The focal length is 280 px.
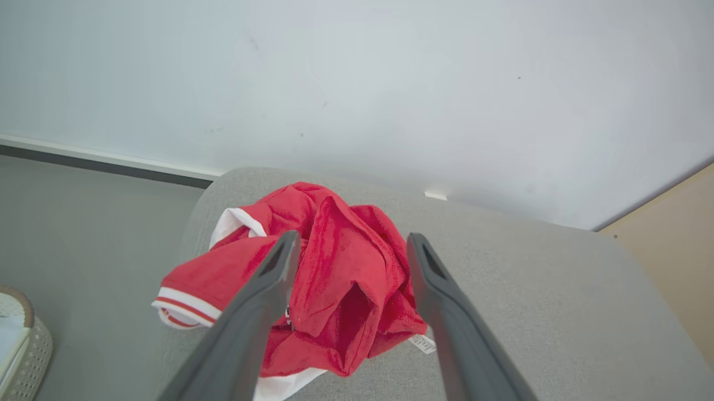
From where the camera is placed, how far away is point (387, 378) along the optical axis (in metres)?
0.29

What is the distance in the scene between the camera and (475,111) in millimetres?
550

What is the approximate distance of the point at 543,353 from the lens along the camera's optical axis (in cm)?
34.8

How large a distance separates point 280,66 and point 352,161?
0.26m

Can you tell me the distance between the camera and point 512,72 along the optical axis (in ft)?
1.59

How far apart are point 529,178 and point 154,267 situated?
940 mm

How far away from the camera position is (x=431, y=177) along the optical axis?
0.70 metres

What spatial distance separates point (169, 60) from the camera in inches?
19.18

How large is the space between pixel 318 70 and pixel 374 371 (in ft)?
1.64

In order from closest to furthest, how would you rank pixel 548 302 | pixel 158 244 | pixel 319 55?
pixel 548 302 → pixel 319 55 → pixel 158 244

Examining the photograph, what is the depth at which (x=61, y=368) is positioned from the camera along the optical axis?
423 mm

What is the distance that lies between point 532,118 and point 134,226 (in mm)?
951

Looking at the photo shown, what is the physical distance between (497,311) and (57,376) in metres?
0.72

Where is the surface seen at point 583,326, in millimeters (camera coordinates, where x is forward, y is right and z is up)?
(397, 348, -158)

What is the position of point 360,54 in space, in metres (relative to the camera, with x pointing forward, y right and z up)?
(0.477, 0.009, 0.302)

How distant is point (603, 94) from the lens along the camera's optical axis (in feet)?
1.65

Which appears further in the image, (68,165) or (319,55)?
(68,165)

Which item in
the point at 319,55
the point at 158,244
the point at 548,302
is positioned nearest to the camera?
the point at 548,302

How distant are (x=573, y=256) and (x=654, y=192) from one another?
48.9cm

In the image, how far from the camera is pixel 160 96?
1.781 ft

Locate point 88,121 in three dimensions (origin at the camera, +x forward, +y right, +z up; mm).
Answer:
(587, -608, 233)

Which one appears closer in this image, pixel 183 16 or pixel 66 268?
pixel 183 16

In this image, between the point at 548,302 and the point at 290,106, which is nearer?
the point at 548,302
